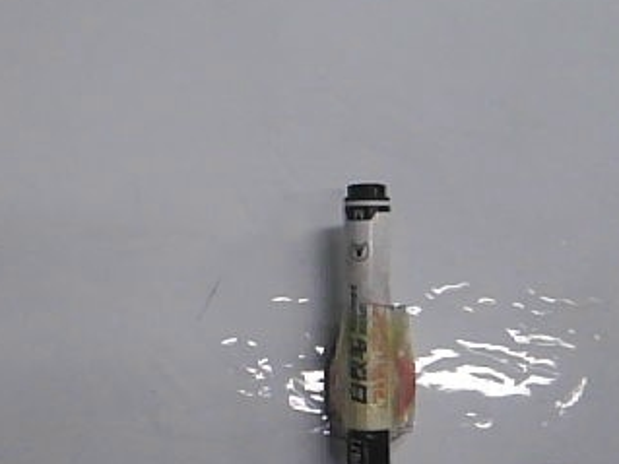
The point at (51,228) closer than 0.21 m to the lens?
Answer: No.
If I'm looking through this camera, how far away is the point at (226,290)? No need to be exact.
Answer: 0.33 m.
What's the camera depth reading for the point at (66,12)? No need to be exact.
Answer: 0.33 m.
How far is the point at (66,12) from the point at (86,125)? No need to be exact.
Answer: 0.04 m.
If you measured straight from the point at (569,230) to the point at (398,47) with a ruler, what would you get? No need to be exact.
Answer: 0.09 m.
